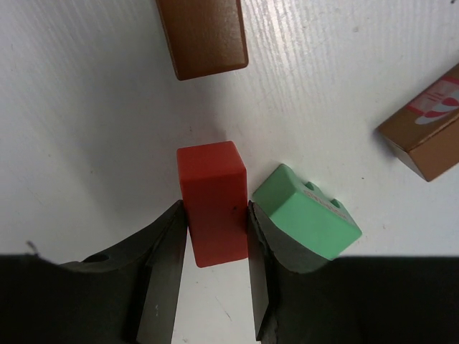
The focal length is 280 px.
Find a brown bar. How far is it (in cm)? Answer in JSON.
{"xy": [203, 29], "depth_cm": 10.3}
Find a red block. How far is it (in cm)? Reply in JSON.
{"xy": [212, 173], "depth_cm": 12.2}
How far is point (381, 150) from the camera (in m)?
0.17
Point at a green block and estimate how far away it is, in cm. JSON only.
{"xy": [319, 222], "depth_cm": 16.0}
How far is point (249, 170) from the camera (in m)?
0.17
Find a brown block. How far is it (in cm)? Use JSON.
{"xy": [421, 132], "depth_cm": 14.0}
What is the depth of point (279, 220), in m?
0.16
